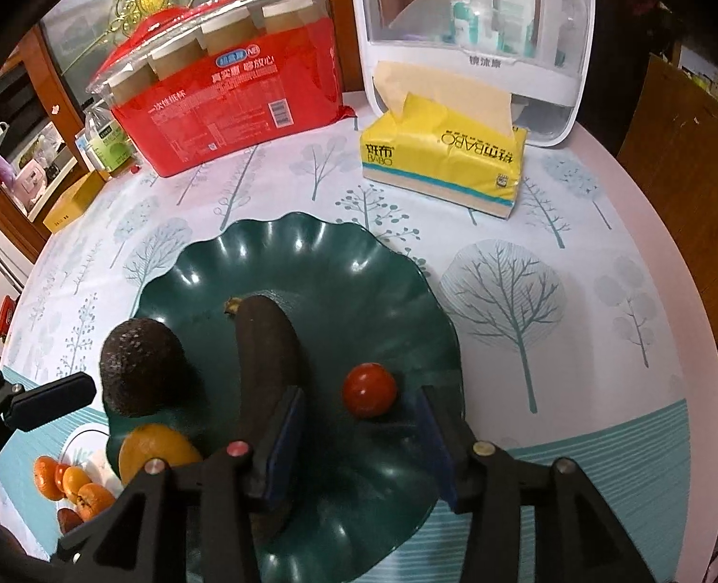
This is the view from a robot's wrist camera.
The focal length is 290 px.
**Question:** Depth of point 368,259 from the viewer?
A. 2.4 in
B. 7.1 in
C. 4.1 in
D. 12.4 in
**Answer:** B

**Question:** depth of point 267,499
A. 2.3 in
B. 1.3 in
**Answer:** A

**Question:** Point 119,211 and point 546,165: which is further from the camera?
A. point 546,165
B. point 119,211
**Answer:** B

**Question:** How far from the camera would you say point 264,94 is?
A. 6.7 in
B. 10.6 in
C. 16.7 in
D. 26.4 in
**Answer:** B

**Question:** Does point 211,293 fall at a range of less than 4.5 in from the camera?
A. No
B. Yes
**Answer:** A

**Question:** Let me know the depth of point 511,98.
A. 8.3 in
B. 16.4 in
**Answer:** A

